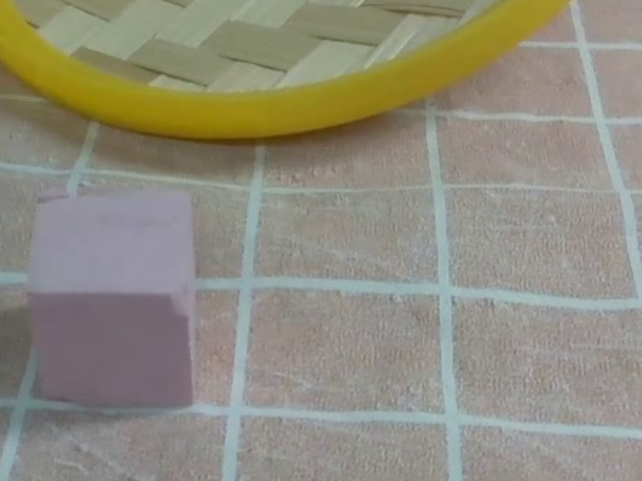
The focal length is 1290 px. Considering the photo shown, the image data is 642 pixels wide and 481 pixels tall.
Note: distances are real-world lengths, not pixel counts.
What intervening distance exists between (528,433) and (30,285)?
11.3 cm

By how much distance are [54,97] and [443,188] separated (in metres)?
0.115

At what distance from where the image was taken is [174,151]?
358 millimetres

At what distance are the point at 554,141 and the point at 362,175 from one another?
5.7 centimetres

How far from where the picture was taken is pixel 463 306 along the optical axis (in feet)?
1.028

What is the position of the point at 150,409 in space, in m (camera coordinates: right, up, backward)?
(-0.038, -0.038, -0.285)

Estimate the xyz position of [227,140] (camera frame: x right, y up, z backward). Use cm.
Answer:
(-2.6, 2.8, -36.2)

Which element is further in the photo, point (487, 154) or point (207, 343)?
point (487, 154)

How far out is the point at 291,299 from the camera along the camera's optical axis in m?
0.313

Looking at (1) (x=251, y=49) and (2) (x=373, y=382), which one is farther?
(1) (x=251, y=49)

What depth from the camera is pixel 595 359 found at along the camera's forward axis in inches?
11.96

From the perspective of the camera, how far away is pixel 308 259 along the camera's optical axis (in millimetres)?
323

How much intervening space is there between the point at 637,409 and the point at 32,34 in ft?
0.688

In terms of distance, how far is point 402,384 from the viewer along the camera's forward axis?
0.293 metres

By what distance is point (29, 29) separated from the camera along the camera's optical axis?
391mm

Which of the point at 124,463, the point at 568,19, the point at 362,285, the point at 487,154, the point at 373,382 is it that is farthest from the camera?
the point at 568,19

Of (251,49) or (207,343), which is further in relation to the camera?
(251,49)

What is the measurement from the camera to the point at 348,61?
365 millimetres

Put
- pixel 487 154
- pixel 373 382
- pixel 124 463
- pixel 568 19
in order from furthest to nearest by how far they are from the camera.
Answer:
pixel 568 19, pixel 487 154, pixel 373 382, pixel 124 463

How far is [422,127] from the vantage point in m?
0.371

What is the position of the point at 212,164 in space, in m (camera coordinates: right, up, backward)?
(-0.030, 0.021, -0.355)

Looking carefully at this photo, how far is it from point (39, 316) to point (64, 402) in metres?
0.028

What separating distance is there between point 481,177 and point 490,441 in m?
0.094
